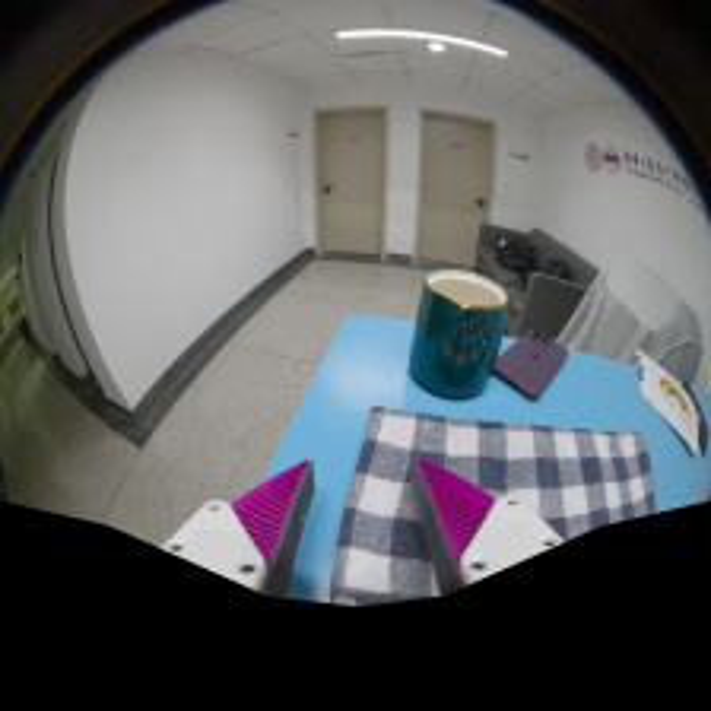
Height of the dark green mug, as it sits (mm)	119
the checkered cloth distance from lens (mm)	146
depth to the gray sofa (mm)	1454
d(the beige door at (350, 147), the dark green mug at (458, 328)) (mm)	3685
